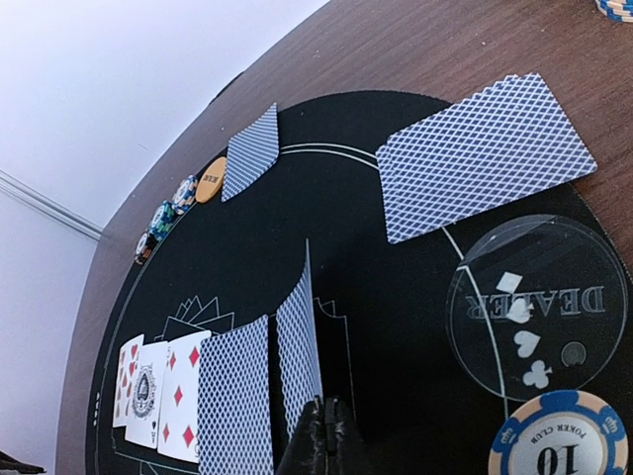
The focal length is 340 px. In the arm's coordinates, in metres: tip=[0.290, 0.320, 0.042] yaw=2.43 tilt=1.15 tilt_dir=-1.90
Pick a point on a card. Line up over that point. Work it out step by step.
Card: at (179, 403)
Where the gripper would land: (377, 416)
Gap right in the image: about -0.142 m
Gap up in the image: about 0.008 m
Image right, in the arm's axes = (cos(yaw), sin(yaw)) = (cos(2.43), sin(2.43)) = (-0.757, 0.653)
Image up, in the arm's axes = (-sin(yaw), cos(yaw)) = (-0.653, -0.757)
Move = gap right * image right + gap up * image up = -0.142 * (-0.757, 0.653) + 0.008 * (-0.653, -0.757) = (0.102, -0.099) m
Target = tip + move = (0.290, 0.320) + (0.102, -0.099) = (0.392, 0.221) m
Length of the move = sqrt(0.102^2 + (-0.099)^2) = 0.142 m
Lined up already (within 0.02 m)? 0.142 >= 0.02, so no
